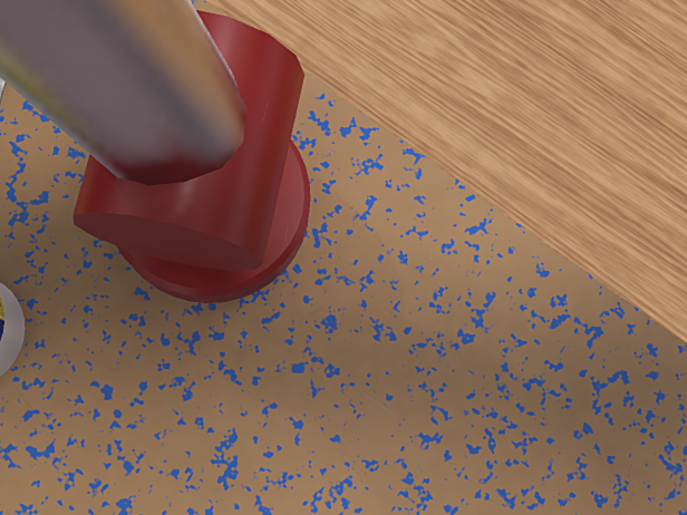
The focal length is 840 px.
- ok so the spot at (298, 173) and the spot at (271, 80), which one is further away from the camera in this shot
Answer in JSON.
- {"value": "spot at (298, 173)"}
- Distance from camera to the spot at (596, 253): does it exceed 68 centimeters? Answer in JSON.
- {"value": true}
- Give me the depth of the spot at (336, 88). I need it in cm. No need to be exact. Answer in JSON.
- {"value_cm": 145}
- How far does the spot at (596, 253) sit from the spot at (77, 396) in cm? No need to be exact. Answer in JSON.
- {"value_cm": 107}
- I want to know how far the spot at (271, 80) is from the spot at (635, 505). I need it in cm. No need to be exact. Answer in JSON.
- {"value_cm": 36}
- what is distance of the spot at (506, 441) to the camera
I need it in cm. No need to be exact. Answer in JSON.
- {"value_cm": 55}
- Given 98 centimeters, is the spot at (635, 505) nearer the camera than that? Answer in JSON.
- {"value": true}
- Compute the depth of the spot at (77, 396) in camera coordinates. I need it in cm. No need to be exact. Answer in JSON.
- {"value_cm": 53}
